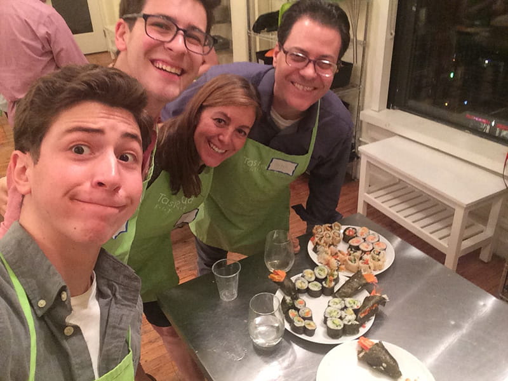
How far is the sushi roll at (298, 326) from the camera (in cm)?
113.9
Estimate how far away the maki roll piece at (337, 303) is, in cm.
120.7
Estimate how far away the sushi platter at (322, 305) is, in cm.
117.9
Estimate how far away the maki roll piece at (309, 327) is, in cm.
112.7
